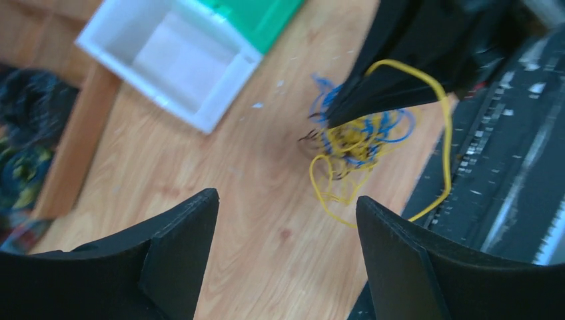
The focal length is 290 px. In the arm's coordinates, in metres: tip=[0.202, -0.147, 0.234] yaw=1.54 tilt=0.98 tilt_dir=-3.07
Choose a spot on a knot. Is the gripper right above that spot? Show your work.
Knot: at (38, 98)
Spot straight below the gripper: (313, 195)
Offset right in the image ≈ -0.354 m
Offset up in the image ≈ 0.116 m
Image right, in the arm's axes = (cos(yaw), sin(yaw)) = (cos(1.54), sin(1.54)) = (0.031, 1.000)
Image up, in the arm's axes = (-sin(yaw), cos(yaw)) = (-1.000, 0.031)
Move = offset right · image right + offset up · image up = -0.354 · (0.031, 1.000) + 0.116 · (-1.000, 0.031) = (-0.127, -0.350) m
Goal = tip + move = (0.202, -0.147) + (-0.127, -0.350) = (0.075, -0.497) m
Length of the move = √((-0.127)² + (-0.350)²) = 0.372 m
Lined up (within 0.02 m)? 0.372 ≥ 0.02, so no
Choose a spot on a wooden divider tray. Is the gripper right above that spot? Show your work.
Wooden divider tray: at (48, 28)
Spot straight below the gripper: (313, 195)
Offset right in the image ≈ -0.349 m
Offset up in the image ≈ 0.210 m
Image right, in the arm's axes = (cos(yaw), sin(yaw)) = (cos(1.54), sin(1.54)) = (0.031, 1.000)
Image up, in the arm's axes = (-sin(yaw), cos(yaw)) = (-1.000, 0.031)
Move = offset right · image right + offset up · image up = -0.349 · (0.031, 1.000) + 0.210 · (-1.000, 0.031) = (-0.221, -0.342) m
Goal = tip + move = (0.202, -0.147) + (-0.221, -0.342) = (-0.019, -0.489) m
Length of the move = √((-0.221)² + (-0.342)²) = 0.407 m
Lined up (within 0.02 m)? 0.407 ≥ 0.02, so no
